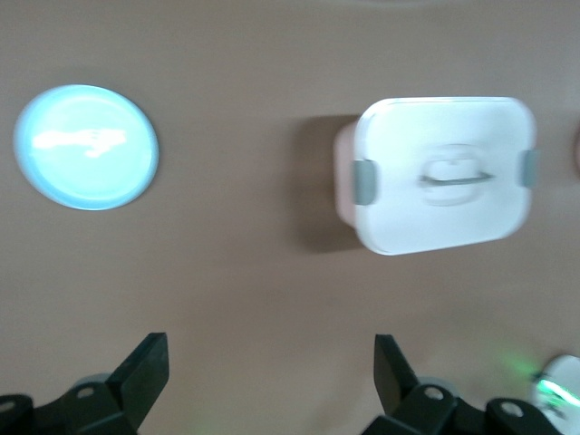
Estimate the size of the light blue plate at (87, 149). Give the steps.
Real size ≈ 18.6 cm
Edge pixels: (86, 85), (86, 209)
Size in pixels = 209 - 85 = 124 px
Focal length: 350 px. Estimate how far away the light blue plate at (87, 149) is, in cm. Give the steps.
Depth = focal length · real size / size in pixels = 350 · 18.6 / 124 = 52.5 cm
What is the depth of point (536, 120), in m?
0.784
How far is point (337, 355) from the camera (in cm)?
73.9
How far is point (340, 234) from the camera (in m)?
0.691
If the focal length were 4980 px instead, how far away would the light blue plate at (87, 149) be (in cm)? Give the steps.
Depth = focal length · real size / size in pixels = 4980 · 18.6 / 124 = 747.0 cm
